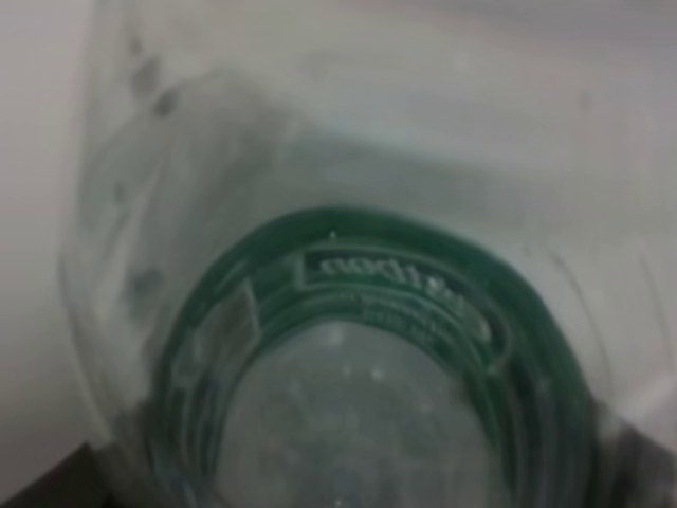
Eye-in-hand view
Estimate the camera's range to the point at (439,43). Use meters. 0.259 metres
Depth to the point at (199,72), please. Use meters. 0.255 metres
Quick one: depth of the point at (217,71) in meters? 0.256 metres
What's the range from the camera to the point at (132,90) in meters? 0.247 metres
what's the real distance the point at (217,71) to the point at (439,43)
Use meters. 0.089 metres
